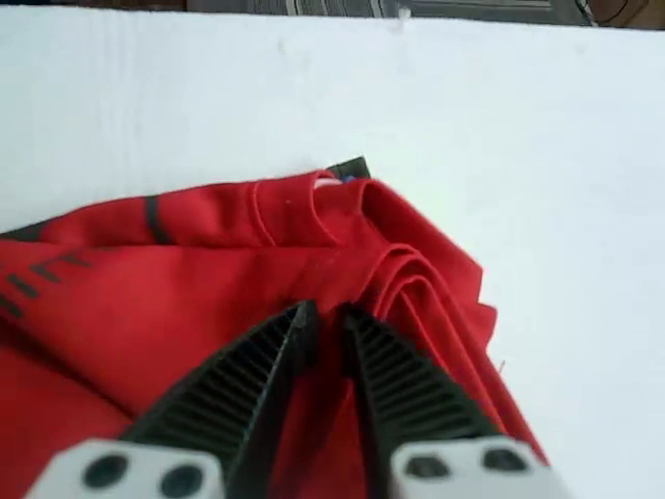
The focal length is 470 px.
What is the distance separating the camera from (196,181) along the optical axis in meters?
0.215

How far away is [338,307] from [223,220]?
6.0cm

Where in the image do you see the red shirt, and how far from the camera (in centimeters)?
(209, 270), 16.3 centimeters

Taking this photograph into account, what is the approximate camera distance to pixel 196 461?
2.91 inches

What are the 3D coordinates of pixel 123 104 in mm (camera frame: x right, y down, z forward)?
(-103, -68, 221)

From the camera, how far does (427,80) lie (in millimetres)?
263

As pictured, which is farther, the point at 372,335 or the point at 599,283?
the point at 599,283

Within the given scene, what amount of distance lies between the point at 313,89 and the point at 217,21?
63 millimetres

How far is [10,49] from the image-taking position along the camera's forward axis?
0.720 ft

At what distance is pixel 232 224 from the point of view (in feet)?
0.574

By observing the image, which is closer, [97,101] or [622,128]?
[97,101]

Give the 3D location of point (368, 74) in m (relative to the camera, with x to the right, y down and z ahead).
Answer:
(0.014, -0.096, 0.256)

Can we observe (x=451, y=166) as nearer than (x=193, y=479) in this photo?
No

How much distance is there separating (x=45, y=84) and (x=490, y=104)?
0.745ft

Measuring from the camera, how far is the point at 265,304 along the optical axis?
15.7cm

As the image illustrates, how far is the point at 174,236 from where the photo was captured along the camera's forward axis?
0.172 metres

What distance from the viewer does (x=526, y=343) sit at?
22.0cm

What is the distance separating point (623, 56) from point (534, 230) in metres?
0.153
